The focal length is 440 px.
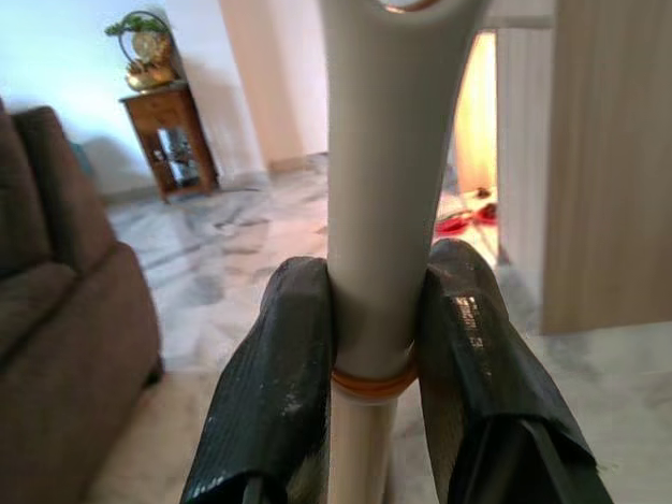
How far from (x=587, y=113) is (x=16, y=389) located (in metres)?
1.202

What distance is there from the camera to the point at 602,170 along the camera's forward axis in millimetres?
907

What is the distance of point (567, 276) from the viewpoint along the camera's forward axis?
1045 mm

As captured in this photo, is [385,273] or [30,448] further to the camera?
[30,448]

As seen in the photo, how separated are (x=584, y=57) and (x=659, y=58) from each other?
0.136 metres

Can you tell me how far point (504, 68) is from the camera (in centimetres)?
115.7

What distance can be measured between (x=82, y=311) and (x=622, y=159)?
1.178 meters

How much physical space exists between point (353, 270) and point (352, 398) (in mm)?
32

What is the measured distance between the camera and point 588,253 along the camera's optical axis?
100.6cm

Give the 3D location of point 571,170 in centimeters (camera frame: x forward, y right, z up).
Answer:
(91.3, 49.4, 17.2)

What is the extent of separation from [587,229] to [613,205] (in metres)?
0.070

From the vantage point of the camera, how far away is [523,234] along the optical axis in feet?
3.983

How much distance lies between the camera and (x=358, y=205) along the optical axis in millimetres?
74

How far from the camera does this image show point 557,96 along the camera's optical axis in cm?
85.6

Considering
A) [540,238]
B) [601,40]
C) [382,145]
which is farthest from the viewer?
[540,238]

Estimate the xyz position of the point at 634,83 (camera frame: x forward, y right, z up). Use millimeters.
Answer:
(832, 572, 323)

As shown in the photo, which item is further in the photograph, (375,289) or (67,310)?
(67,310)

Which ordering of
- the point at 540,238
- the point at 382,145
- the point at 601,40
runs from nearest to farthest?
the point at 382,145
the point at 601,40
the point at 540,238

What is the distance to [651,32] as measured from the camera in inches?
31.50

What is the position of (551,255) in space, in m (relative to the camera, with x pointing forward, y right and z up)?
(1.021, 0.504, -0.007)

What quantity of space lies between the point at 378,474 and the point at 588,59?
93.9 centimetres

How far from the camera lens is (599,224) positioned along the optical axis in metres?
0.967

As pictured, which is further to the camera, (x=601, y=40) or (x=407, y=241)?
(x=601, y=40)
